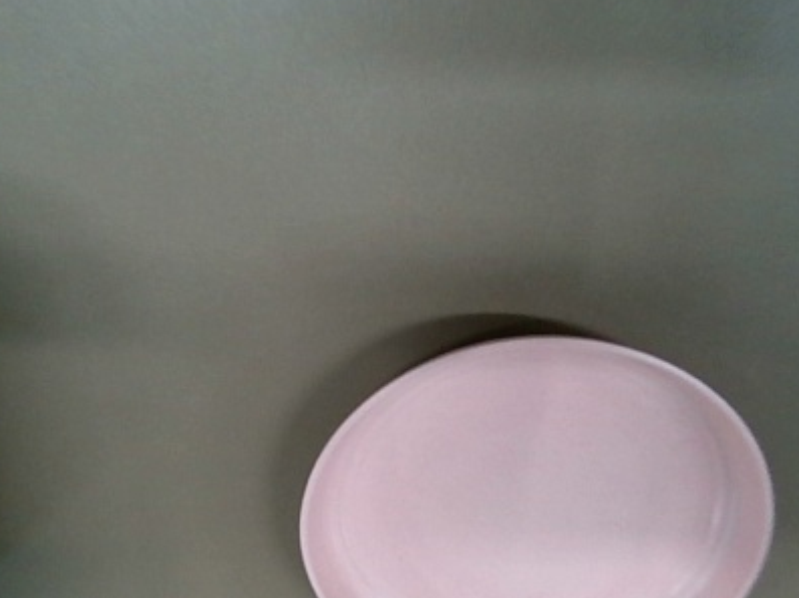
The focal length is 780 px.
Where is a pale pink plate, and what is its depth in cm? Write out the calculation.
Pixel: (524, 486)
Opposite edges: (312, 581), (758, 452)
Size in the image = √((758 - 312)² + (581 - 452)²) = 464 px
True size ≈ 19.4 cm
Distance from the camera = focal length × true size / size in the image = 780 × 19.4 / 464 = 32.6 cm
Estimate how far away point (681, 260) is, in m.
0.29
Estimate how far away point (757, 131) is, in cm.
27.1
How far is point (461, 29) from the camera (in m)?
0.26
